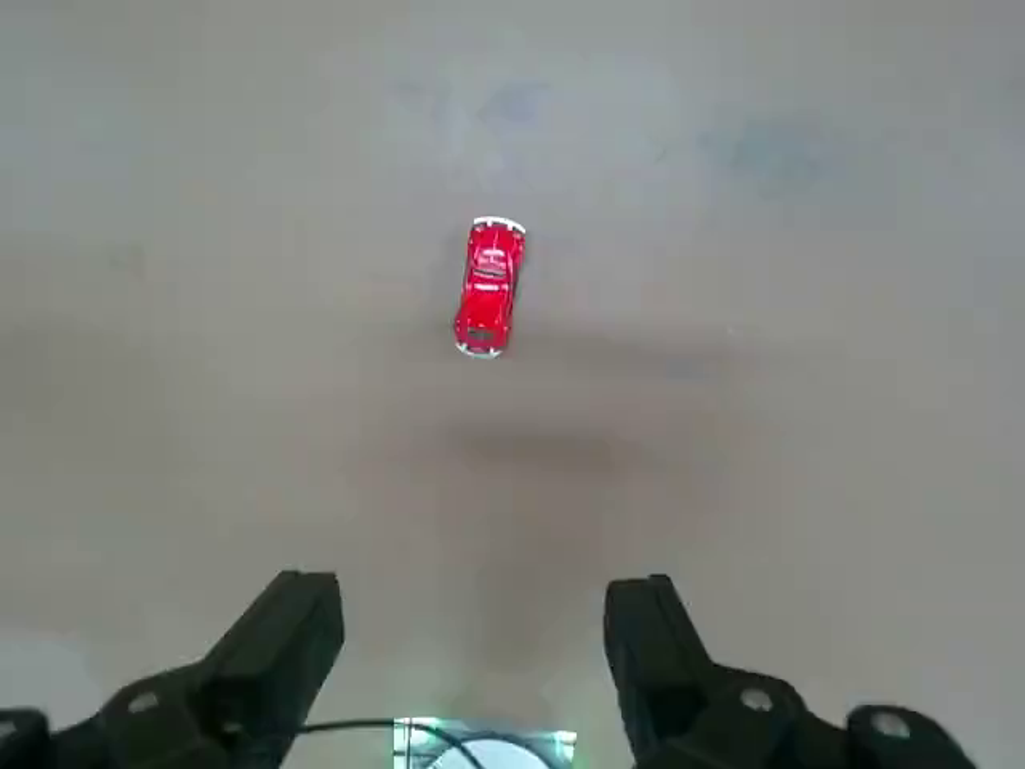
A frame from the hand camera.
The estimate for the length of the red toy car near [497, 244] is 11.5 centimetres.
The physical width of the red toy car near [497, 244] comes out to 4.1 centimetres.
